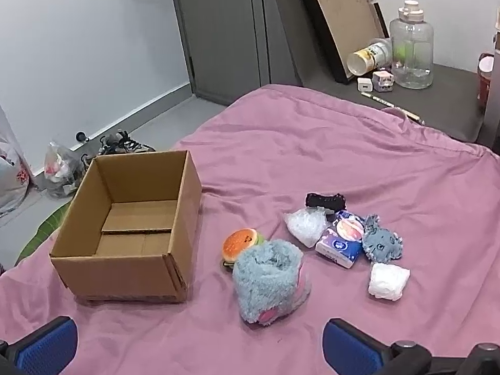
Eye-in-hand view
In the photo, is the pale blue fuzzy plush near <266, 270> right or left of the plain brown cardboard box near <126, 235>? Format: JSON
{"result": "right"}

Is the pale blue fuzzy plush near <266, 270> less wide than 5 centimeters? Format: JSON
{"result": false}

